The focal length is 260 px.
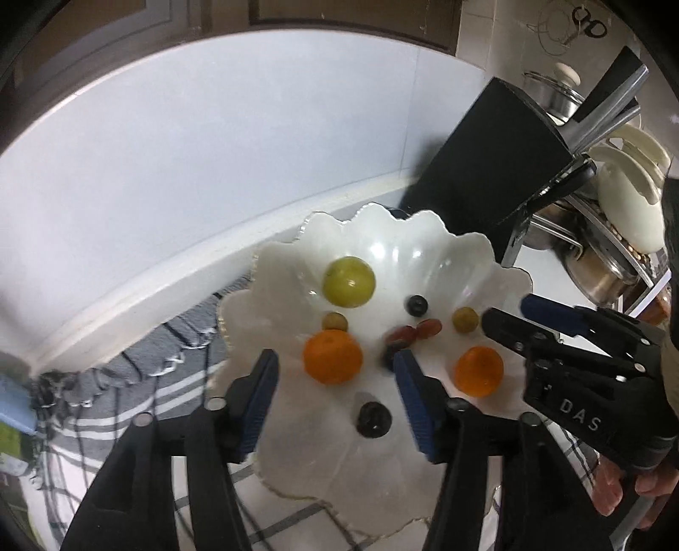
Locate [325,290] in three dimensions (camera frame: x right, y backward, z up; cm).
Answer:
(-1.0, -23.9, -0.2)

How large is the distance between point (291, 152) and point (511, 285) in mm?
255

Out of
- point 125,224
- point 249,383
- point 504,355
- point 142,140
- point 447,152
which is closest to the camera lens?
point 249,383

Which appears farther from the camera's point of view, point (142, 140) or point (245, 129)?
point (245, 129)

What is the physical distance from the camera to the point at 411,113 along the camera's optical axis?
271mm

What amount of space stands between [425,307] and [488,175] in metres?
0.151

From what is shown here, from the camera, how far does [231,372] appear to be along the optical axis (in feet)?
0.512

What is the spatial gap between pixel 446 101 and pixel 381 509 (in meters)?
0.460

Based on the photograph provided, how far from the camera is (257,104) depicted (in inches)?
6.76

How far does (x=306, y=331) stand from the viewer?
0.229 m

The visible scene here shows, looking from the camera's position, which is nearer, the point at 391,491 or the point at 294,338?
the point at 391,491

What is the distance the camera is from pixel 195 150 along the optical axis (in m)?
0.169

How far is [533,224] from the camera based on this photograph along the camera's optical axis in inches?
10.91

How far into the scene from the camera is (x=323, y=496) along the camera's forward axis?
0.115m

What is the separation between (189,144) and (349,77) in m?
0.162

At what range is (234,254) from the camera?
253 mm

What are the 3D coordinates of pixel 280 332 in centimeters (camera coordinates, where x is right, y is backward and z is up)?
(-4.7, -21.3, -3.7)

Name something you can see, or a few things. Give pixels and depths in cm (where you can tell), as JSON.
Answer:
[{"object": "black knife block", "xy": [479, 169], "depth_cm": 21.8}, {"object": "big green fruit", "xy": [349, 282], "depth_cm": 22.7}, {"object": "white scalloped bowl", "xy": [402, 250], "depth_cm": 26.9}, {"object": "blueberry", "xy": [417, 305], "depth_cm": 24.7}, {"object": "blurred dark plum", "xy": [388, 354]}, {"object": "checked cloth", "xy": [127, 403], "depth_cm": 17.9}]
